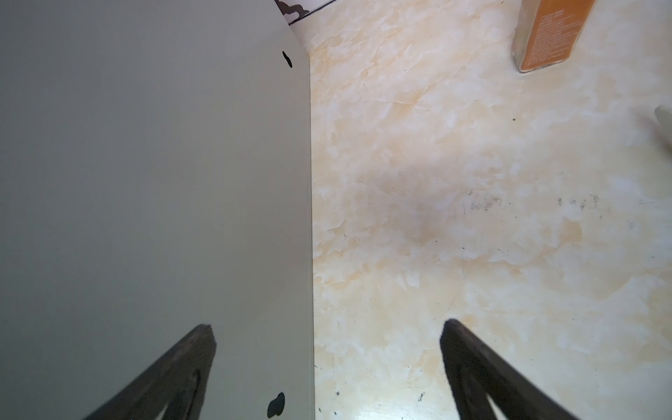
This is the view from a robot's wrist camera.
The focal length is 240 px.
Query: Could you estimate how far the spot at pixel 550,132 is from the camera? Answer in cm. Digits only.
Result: 22.8
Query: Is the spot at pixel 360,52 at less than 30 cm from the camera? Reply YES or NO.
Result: NO
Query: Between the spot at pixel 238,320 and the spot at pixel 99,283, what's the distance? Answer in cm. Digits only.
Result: 9.5
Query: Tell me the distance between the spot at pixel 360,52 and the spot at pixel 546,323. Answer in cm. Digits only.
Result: 38.5
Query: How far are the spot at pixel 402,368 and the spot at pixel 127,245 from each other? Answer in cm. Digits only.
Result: 23.8
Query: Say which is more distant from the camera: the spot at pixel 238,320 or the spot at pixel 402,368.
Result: spot at pixel 402,368
